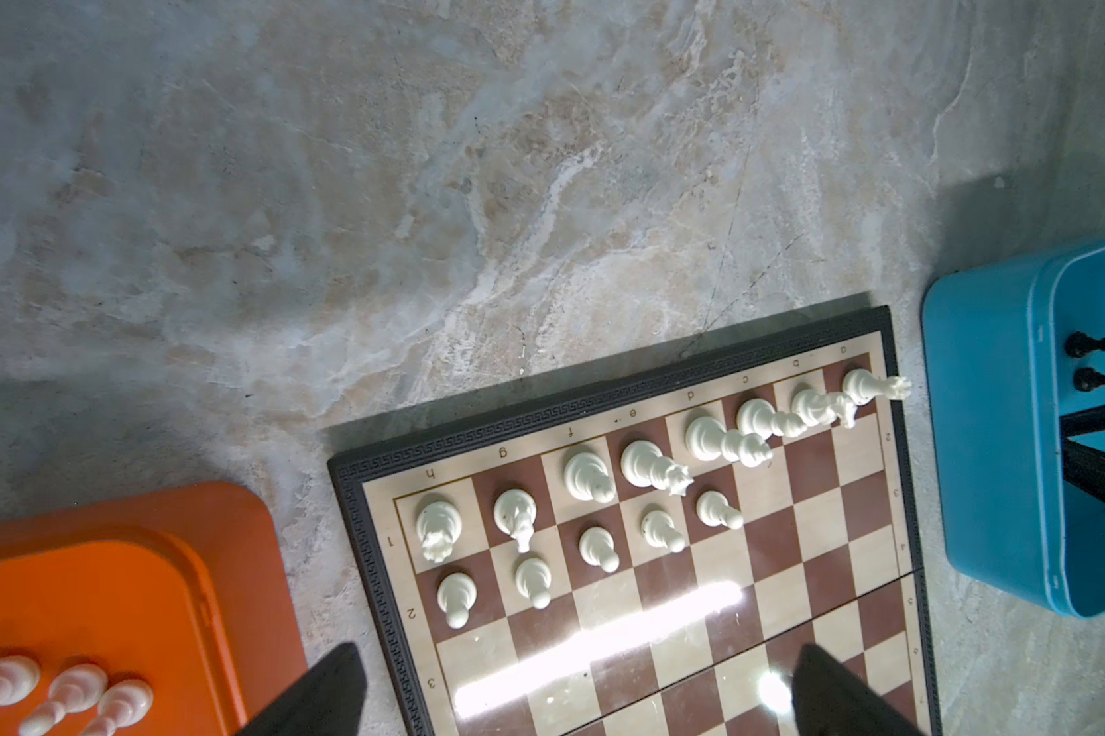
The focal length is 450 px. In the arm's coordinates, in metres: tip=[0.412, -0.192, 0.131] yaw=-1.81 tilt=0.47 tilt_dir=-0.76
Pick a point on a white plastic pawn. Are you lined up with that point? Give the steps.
White plastic pawn: pixel (124, 705)
Where the gripper would land: (524, 539)
Error right in the image ≈ -0.147 m
Error up in the image ≈ -0.056 m
Image right, in the arm's axes = (cos(yaw), sin(yaw)) = (cos(-1.81), sin(-1.81)) = (-0.237, -0.972)
Image up, in the arm's axes = (-sin(yaw), cos(yaw)) = (0.972, -0.237)
Move = error right × image right + error up × image up = -0.147 × (-0.237, -0.972) + (-0.056) × (0.972, -0.237) = (-0.020, 0.156) m
Target = tip + move = (0.412, -0.192) + (-0.020, 0.156) = (0.392, -0.036) m
Distance to move = √((-0.020)² + 0.156²) = 0.157 m
Lined up (within 0.02 m)? 0.157 ≥ 0.02, so no
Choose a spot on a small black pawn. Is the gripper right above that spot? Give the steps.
Small black pawn: pixel (1079, 346)
Where the gripper would land: (524, 539)
Error right in the image ≈ 0.375 m
Error up in the image ≈ 0.075 m
Image right, in the arm's axes = (cos(yaw), sin(yaw)) = (cos(-1.81), sin(-1.81)) = (-0.237, -0.972)
Image up, in the arm's axes = (-sin(yaw), cos(yaw)) = (0.972, -0.237)
Move = error right × image right + error up × image up = 0.375 × (-0.237, -0.972) + 0.075 × (0.972, -0.237) = (-0.016, -0.382) m
Target = tip + move = (0.412, -0.192) + (-0.016, -0.382) = (0.396, -0.574) m
Distance to move = √((-0.016)² + (-0.382)²) = 0.382 m
Lined up (within 0.02 m)? 0.382 ≥ 0.02, so no
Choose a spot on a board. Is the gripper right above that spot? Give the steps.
Board: pixel (655, 719)
Where the gripper would land: (524, 539)
Error right in the image ≈ 0.068 m
Error up in the image ≈ -0.102 m
Image right, in the arm's axes = (cos(yaw), sin(yaw)) = (cos(-1.81), sin(-1.81)) = (-0.237, -0.972)
Image up, in the arm's axes = (-sin(yaw), cos(yaw)) = (0.972, -0.237)
Move = error right × image right + error up × image up = 0.068 × (-0.237, -0.972) + (-0.102) × (0.972, -0.237) = (-0.115, -0.042) m
Target = tip + move = (0.412, -0.192) + (-0.115, -0.042) = (0.297, -0.234) m
Distance to move = √((-0.115)² + (-0.042)²) = 0.122 m
Lined up (within 0.02 m)? 0.122 ≥ 0.02, so no
